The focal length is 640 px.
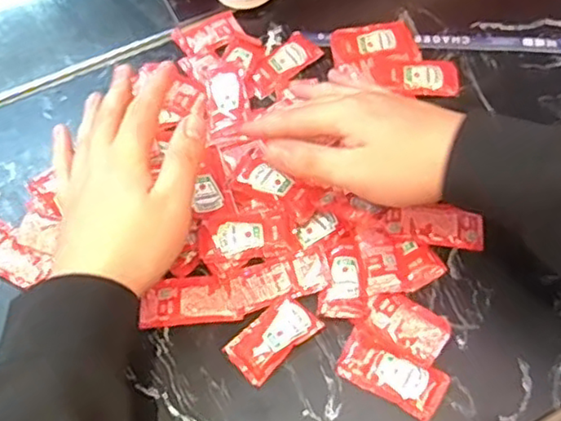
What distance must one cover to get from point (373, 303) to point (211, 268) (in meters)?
0.13

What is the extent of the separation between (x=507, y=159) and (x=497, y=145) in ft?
0.04

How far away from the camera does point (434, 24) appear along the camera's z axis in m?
0.60

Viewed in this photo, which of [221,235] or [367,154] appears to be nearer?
[367,154]

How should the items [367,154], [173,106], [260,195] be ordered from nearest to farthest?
[367,154], [260,195], [173,106]

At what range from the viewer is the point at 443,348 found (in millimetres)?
445

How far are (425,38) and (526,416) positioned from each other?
34.5cm

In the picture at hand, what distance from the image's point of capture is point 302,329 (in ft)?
1.50

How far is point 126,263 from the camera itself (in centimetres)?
40.8

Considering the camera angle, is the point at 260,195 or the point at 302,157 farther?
the point at 260,195

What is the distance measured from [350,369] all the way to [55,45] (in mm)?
416

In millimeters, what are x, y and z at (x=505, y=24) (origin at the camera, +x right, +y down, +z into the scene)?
(215, -178, 594)

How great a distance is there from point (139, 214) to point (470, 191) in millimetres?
215

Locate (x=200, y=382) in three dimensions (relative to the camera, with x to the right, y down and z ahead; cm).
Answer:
(-5.6, 12.1, 46.2)

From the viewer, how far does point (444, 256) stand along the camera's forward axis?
1.582ft

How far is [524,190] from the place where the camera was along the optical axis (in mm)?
380

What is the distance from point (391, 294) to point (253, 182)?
0.14 m

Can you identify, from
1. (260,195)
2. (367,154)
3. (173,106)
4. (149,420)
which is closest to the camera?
(367,154)

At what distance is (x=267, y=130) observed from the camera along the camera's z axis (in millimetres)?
469

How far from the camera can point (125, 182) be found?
0.43m

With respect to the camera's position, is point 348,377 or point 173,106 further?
point 173,106

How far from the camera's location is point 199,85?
57.2 cm

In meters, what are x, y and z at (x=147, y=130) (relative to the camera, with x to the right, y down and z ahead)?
(-0.092, -0.055, 0.454)
